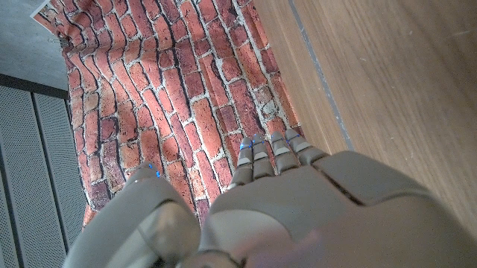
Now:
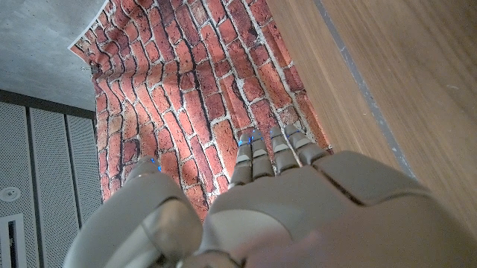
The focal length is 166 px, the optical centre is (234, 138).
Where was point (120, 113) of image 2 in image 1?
[96, 90]
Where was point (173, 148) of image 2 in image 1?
[153, 126]
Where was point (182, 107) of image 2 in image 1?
[162, 85]
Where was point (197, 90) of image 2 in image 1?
[176, 68]
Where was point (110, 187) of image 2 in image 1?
[89, 164]
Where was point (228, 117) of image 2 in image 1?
[207, 95]
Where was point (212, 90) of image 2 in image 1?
[192, 68]
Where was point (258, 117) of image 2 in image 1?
[235, 96]
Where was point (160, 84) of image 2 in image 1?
[138, 61]
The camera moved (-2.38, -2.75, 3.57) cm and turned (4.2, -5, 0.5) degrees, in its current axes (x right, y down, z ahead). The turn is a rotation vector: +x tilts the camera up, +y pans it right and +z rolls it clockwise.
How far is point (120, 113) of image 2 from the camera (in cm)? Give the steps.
Match in image 1: (96, 90)
Lens distortion: small
With the camera's turn undone = (96, 90) rotated by (-4.2, 5, -0.5) degrees = (121, 107)
Parallax in y = 107 - 113 = -6 px, too small to triangulate
Depth by eye ≈ 75.5 cm
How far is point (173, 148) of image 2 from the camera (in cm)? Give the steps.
Match in image 1: (153, 126)
Lens distortion: small
With the camera's turn undone = (153, 126) rotated by (-4.2, 5, -0.5) degrees = (170, 139)
Parallax in y = 139 - 148 = -9 px, too small to triangulate
Depth by eye ≈ 64.5 cm
